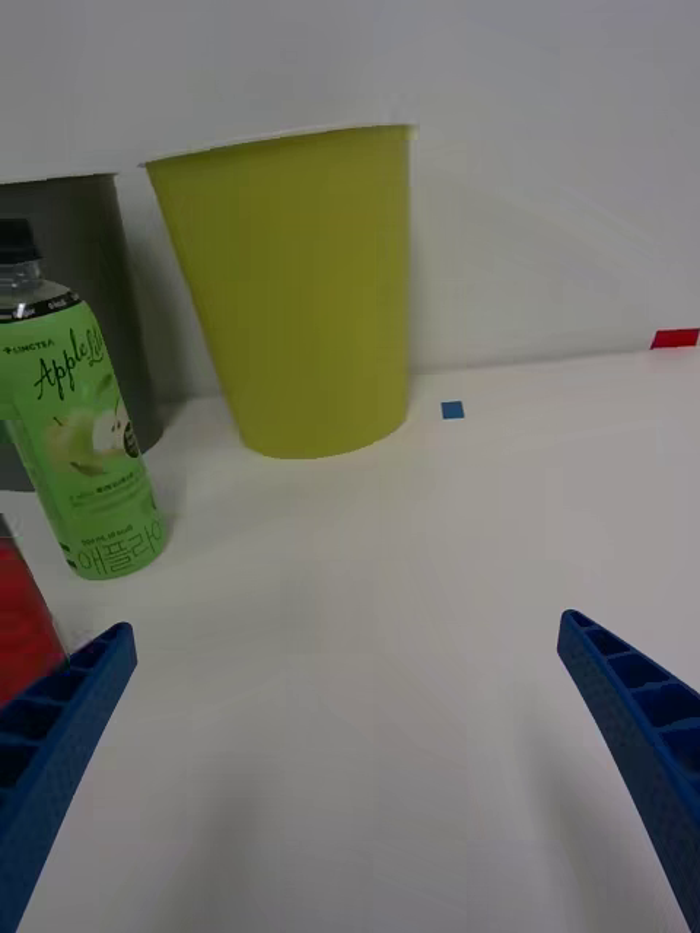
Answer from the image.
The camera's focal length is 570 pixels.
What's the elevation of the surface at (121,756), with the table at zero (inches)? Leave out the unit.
0.0
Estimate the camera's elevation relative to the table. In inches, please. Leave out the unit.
8.3
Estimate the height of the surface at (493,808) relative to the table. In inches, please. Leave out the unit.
0.0
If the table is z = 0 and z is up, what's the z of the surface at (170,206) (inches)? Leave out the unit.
7.8
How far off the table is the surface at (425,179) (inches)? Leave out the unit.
7.3
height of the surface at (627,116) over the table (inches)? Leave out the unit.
8.4
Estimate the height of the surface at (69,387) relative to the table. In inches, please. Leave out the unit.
4.9
